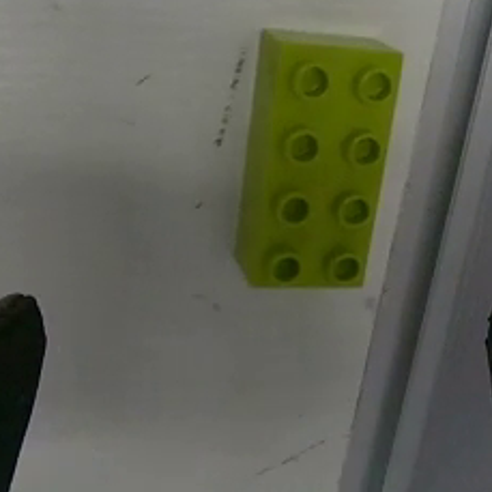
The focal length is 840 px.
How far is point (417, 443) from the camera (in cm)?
29.7
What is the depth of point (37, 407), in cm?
23.4
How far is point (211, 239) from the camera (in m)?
0.230
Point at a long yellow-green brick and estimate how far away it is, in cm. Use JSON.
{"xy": [325, 89], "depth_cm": 20.4}
